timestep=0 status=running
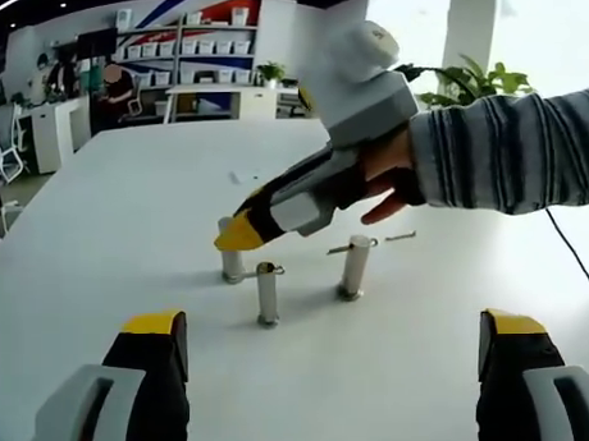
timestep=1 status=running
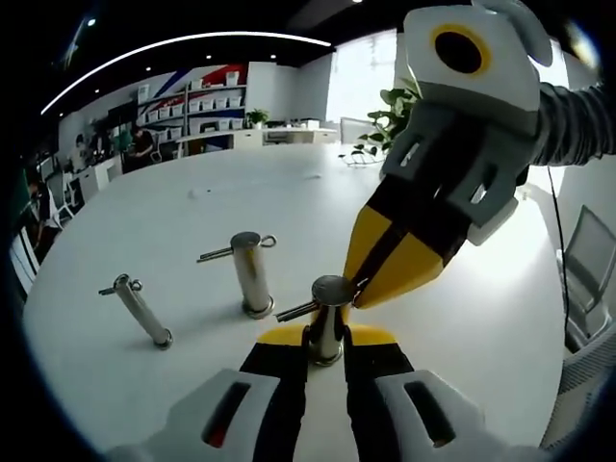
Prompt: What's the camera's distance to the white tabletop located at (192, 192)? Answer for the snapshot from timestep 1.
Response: It's about 35.1 cm away.

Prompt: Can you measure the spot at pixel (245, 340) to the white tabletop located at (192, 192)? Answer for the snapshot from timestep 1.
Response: Close to 34.8 cm.

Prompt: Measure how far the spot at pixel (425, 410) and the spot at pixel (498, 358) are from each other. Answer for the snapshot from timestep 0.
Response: My estimate is 13.2 cm.

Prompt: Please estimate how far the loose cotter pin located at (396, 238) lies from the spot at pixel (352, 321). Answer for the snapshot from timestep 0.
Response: They're about 16.3 cm apart.

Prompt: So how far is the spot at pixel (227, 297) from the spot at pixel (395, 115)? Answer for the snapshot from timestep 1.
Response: The distance is about 69.2 cm.

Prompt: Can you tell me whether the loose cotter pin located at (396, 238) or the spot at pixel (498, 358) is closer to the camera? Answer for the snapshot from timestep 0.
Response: That would be the spot at pixel (498, 358).

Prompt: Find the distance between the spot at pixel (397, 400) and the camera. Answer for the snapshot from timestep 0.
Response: The depth is 15.9 cm.

